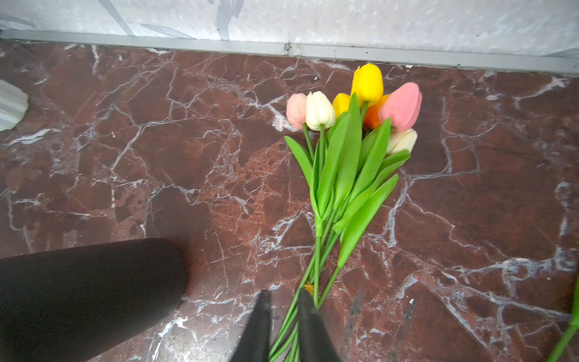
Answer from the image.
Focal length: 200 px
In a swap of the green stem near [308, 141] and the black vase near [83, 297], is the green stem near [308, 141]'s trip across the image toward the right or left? left
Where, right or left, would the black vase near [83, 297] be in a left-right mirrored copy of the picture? right
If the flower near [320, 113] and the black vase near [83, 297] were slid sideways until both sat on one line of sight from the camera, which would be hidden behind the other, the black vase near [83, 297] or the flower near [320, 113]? the flower
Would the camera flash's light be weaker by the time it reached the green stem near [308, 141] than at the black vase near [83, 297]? yes
